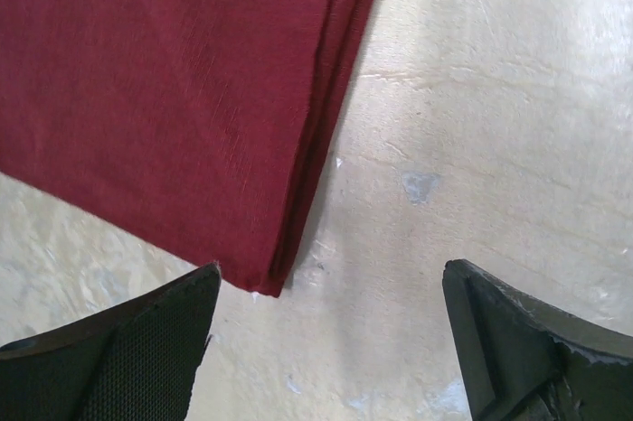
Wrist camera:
left or right for the dark red napkin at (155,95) left
How far forward along the approach axis does the dark red napkin sit relative to the gripper's fingertips? 4.1 inches
